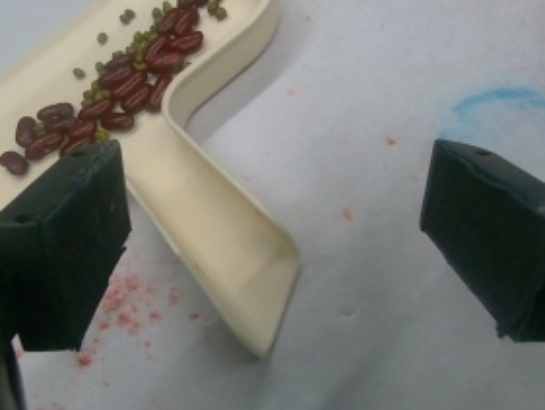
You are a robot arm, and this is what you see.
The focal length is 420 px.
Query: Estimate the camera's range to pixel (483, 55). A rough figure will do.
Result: 14 cm
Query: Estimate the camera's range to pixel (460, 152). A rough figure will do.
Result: 9 cm
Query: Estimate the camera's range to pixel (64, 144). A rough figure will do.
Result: 16 cm
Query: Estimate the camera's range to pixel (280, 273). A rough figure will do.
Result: 13 cm
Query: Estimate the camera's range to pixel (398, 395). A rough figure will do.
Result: 11 cm
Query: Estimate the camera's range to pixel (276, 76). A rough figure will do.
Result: 16 cm
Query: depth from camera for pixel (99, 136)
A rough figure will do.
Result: 16 cm
